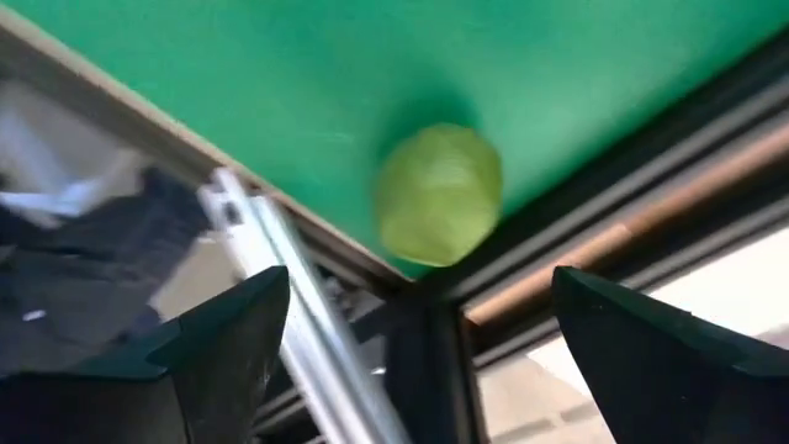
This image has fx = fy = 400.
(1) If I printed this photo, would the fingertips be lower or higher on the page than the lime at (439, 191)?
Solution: Lower.
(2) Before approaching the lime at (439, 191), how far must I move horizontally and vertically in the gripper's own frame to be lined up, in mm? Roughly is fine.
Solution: 4 mm right, then 21 mm up.
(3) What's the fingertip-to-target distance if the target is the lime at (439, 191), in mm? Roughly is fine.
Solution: Approximately 33 mm.
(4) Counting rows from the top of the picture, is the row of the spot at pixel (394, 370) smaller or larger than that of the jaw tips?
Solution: Larger.
